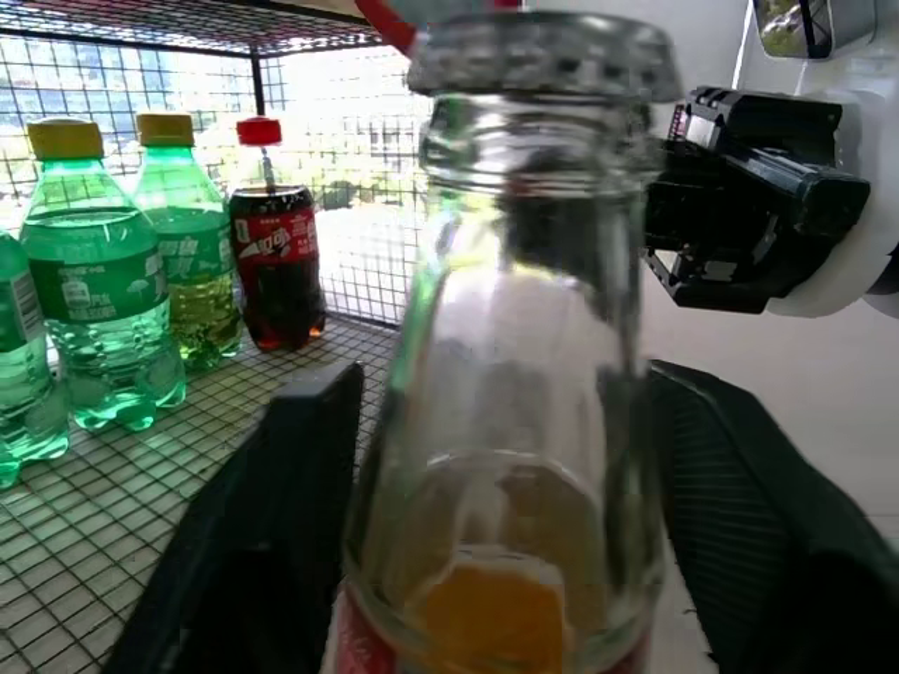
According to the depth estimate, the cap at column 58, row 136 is twenty-six centimetres from the camera.
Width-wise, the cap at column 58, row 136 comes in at two centimetres.
